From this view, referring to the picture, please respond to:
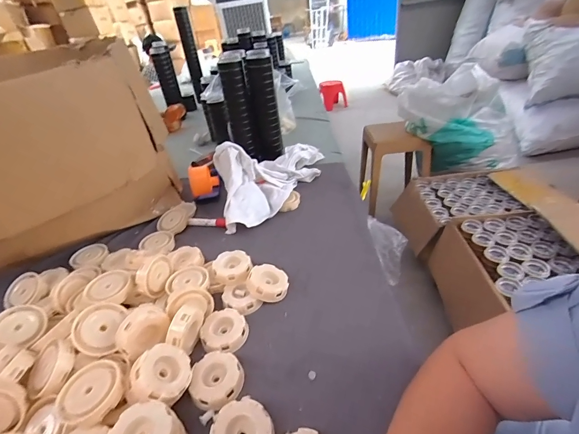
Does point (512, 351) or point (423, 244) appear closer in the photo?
point (512, 351)

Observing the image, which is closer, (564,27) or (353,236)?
(353,236)

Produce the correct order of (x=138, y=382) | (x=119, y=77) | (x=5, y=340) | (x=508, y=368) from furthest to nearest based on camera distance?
(x=119, y=77)
(x=5, y=340)
(x=138, y=382)
(x=508, y=368)

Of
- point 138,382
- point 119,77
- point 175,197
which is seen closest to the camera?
point 138,382

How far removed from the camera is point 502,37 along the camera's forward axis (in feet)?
7.088

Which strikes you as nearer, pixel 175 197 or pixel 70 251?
pixel 70 251

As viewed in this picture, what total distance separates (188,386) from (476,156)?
58.87 inches

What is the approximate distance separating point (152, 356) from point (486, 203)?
1.294 meters

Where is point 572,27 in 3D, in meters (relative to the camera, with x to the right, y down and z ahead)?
(1.614, -1.079, 1.794)

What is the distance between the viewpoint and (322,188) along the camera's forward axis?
2.530 ft

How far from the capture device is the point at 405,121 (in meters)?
1.440

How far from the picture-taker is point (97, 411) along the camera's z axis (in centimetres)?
33.8

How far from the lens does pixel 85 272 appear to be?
0.585 metres

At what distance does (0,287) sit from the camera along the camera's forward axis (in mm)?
585

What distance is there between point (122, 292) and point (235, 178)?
0.271 m

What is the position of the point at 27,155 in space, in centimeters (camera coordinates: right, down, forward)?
(-42.0, -9.8, 50.4)

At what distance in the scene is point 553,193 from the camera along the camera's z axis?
1.175 metres

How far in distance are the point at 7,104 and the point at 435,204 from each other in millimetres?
1292

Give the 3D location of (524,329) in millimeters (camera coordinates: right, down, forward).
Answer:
(194, 93, 260)

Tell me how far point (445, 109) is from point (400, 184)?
1.392 ft

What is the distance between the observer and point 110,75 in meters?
0.581

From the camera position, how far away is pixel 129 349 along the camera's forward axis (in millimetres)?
395

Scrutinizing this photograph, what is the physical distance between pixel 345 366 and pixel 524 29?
102.50 inches
